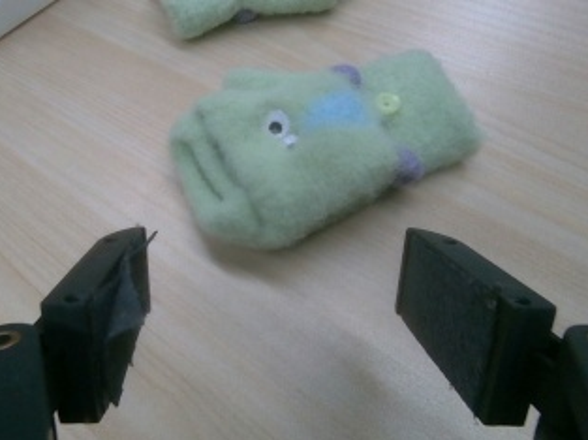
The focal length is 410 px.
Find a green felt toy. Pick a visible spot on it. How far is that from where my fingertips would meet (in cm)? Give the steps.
Where the fingertips would meet: pixel (268, 249), depth ≈ 11.2 cm
Green felt toy: pixel (295, 143), depth ≈ 13.5 cm
Ahead = object depth − fingertip depth = 13.5 − 11.2 = 2.3 cm
Right of the fingertips ≈ 1.1 cm
Down from the fingertips ≈ -3.4 cm
Straight-line distance = √(ahead² + right² + down²) = √(2.3² + 1.1² + (-3.4)²) = 4.2 cm
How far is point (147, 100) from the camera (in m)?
0.194
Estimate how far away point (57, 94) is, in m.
0.202
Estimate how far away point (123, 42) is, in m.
0.218
